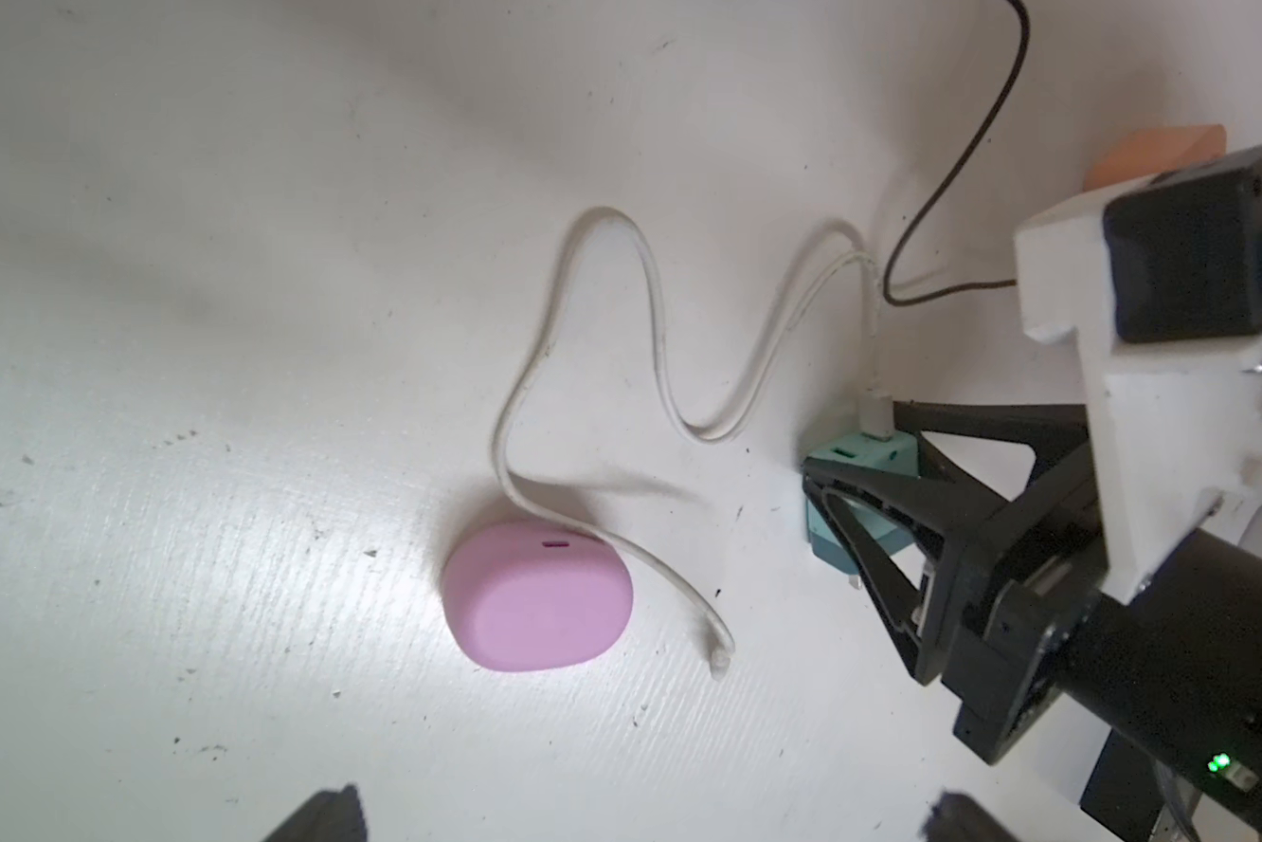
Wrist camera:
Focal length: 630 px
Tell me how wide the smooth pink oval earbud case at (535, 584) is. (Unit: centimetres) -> About 5.7 centimetres.
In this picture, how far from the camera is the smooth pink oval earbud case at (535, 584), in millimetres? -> About 188 millimetres.
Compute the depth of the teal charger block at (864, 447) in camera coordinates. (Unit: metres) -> About 0.254 metres.
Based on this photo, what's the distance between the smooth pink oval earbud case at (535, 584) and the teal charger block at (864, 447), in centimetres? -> About 14.3 centimetres.
